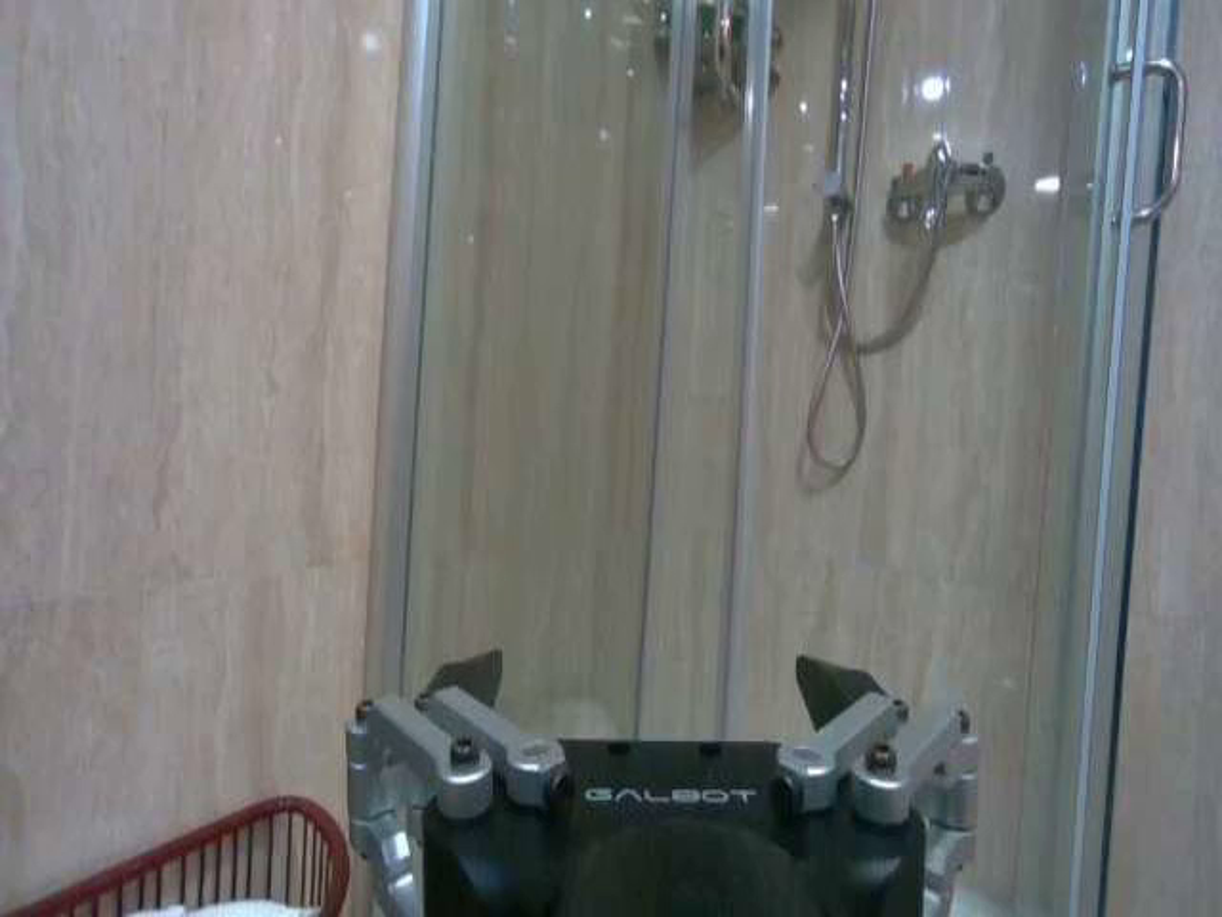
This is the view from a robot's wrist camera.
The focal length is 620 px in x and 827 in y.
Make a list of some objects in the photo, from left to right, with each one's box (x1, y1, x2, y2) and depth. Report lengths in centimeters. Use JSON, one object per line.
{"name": "red wire basket", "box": [8, 797, 349, 917], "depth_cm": 72.9}
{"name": "glass shower door", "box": [405, 0, 678, 736], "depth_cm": 74.2}
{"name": "silver shower hose", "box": [806, 208, 943, 489], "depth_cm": 76.5}

